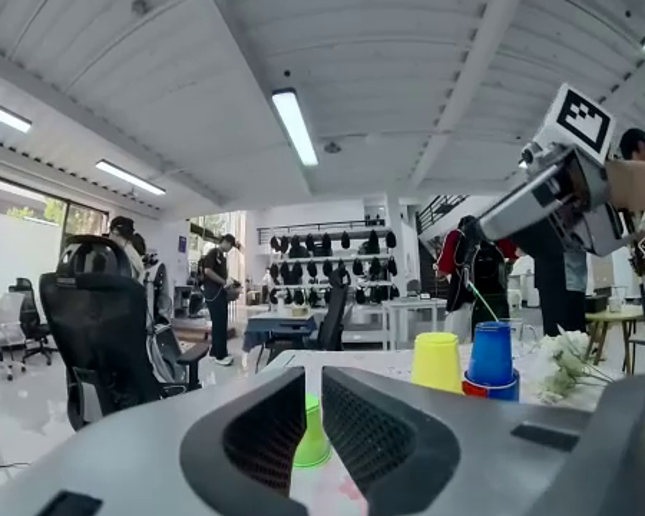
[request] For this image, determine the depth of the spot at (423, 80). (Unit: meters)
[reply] 1.70
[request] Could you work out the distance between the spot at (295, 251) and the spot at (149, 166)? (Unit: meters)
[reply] 2.52
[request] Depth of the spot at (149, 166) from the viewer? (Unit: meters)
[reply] 2.41
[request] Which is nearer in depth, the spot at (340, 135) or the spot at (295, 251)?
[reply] spot at (340, 135)
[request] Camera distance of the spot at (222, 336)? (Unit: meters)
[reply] 2.66
